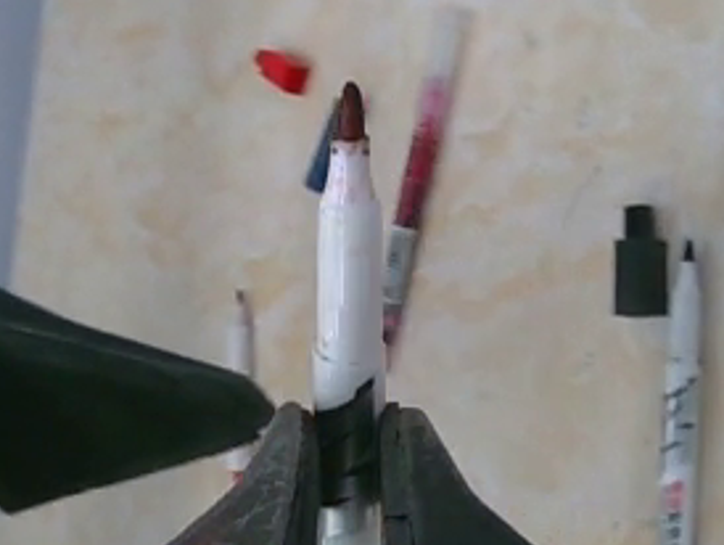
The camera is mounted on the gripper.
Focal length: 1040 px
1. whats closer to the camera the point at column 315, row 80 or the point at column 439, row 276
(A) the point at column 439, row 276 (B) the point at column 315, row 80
(A)
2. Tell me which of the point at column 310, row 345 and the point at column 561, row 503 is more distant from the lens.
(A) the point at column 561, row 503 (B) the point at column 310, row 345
(B)
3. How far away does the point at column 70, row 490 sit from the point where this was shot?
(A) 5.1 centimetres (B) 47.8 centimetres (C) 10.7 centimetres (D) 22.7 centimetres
(D)
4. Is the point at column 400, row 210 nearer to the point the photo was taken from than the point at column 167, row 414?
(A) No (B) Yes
(A)
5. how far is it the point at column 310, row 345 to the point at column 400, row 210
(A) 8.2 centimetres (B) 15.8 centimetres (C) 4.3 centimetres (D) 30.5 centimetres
(A)
